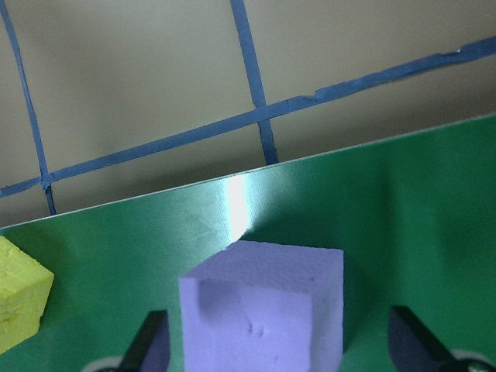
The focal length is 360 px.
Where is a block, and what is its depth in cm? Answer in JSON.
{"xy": [262, 302], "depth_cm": 14.4}
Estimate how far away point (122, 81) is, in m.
0.311
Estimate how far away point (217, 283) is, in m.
0.152
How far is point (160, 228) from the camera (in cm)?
22.4
